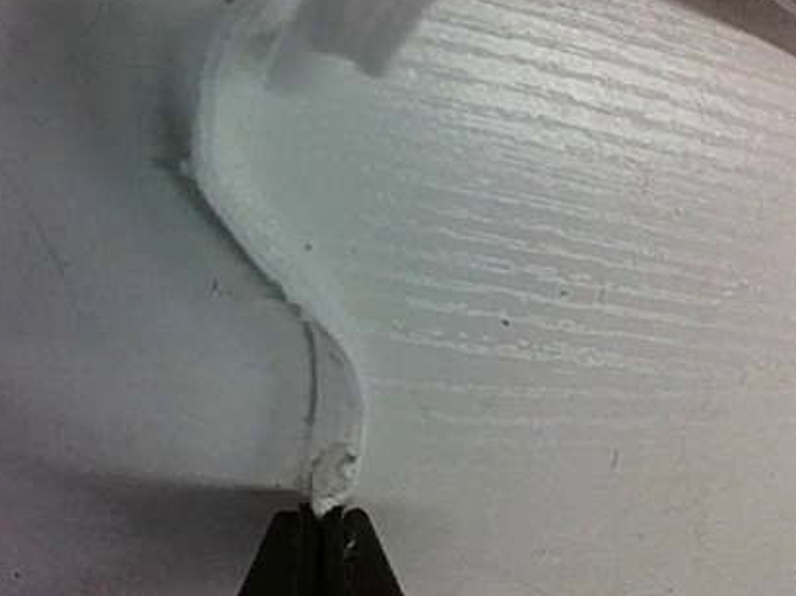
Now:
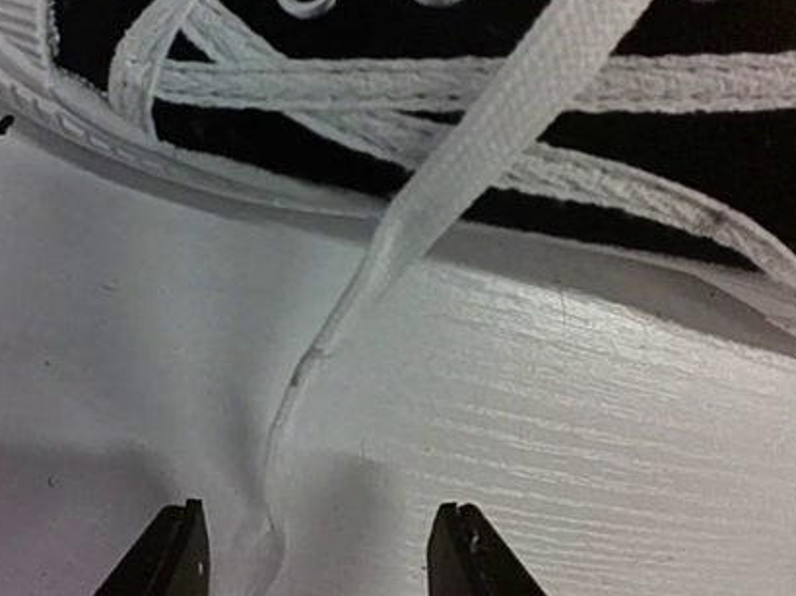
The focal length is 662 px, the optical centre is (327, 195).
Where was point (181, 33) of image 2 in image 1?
out of view
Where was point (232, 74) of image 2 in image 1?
out of view
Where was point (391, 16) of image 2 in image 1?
moved
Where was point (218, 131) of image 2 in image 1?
moved
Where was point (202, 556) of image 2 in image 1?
on the gripper
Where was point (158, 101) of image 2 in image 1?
out of view
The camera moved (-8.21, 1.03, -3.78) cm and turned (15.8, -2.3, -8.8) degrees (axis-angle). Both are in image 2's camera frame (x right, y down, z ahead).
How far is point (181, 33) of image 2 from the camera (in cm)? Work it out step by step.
In image 1: out of view, so can't triangulate
Estimated depth ≈ 8.0 cm
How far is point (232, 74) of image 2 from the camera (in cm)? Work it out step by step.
In image 1: out of view, so can't triangulate
Estimated depth ≈ 7.9 cm
